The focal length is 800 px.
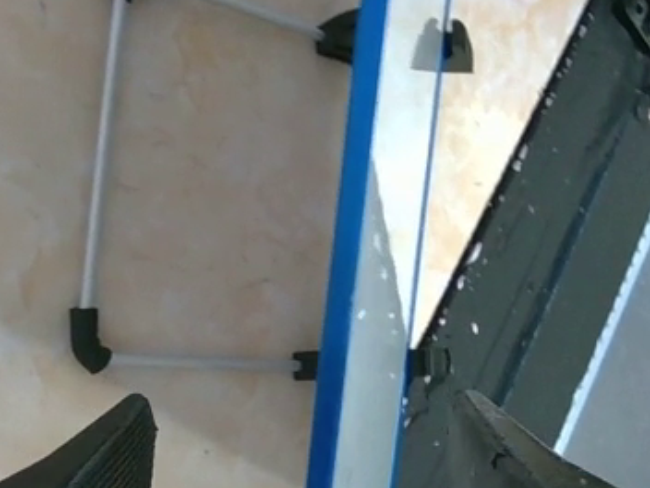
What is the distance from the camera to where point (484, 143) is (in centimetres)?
43.3

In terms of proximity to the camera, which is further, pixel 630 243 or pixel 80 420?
pixel 630 243

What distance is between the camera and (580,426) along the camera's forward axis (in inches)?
18.64

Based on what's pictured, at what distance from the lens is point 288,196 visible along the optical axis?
356 mm

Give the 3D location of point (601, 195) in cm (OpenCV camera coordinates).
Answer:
(16.5, -2.8, 48.7)

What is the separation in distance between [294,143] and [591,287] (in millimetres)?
224

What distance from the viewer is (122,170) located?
0.310 meters

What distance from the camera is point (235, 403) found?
0.338m

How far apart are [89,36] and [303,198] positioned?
0.113 metres

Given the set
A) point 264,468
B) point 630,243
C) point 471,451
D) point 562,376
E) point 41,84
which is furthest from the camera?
point 630,243

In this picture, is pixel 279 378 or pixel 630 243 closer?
pixel 279 378

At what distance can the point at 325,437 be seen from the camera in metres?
0.155

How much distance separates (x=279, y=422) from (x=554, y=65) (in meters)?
0.264

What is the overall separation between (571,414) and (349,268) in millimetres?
353

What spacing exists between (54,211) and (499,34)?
263 mm

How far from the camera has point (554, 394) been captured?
0.460 m

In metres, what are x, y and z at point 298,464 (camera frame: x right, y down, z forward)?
(-0.012, 0.101, 0.357)

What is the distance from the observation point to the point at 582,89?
1.578ft

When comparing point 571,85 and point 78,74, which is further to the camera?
point 571,85

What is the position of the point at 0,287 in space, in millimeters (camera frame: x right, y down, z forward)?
(-116, 16, 282)

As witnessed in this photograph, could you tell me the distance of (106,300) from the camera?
0.305 metres

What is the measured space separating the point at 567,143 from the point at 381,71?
0.337 metres

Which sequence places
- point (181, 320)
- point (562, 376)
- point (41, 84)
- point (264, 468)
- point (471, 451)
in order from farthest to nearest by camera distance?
1. point (562, 376)
2. point (264, 468)
3. point (181, 320)
4. point (41, 84)
5. point (471, 451)
